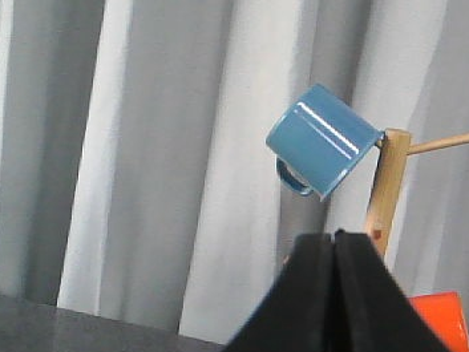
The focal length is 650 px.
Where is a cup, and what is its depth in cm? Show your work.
Position in the image: (318, 138)
Edge pixels: (285, 113), (349, 172)
Apparent size = sqrt((349 - 285)^2 + (172 - 113)^2) = 87 px
True size: about 6.7 cm
Distance = focal length * true size / apparent size = 650 * 6.7 / 87 = 50.1 cm
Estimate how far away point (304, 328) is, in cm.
8.3
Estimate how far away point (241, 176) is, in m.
0.672
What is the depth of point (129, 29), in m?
0.629
